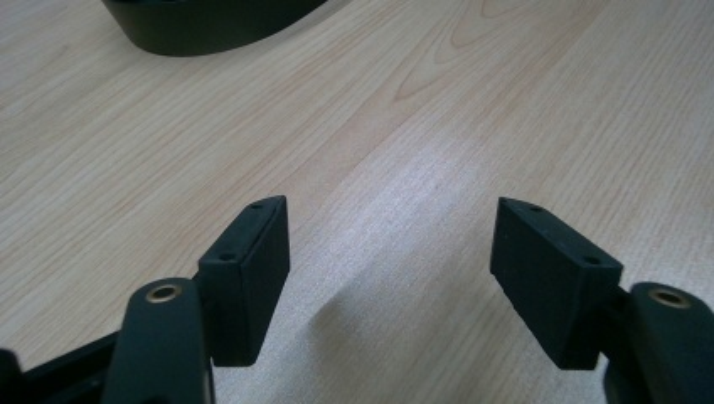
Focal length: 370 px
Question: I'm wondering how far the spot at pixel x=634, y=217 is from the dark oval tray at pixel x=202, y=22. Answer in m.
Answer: 0.216 m

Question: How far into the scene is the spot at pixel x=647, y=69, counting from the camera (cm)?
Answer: 15.4 cm

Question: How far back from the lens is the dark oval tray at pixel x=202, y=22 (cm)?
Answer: 19.6 cm

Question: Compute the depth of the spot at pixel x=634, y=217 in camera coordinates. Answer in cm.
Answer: 11.9 cm

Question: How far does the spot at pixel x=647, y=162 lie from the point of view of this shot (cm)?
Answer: 12.9 cm

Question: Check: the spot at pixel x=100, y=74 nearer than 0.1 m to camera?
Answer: no

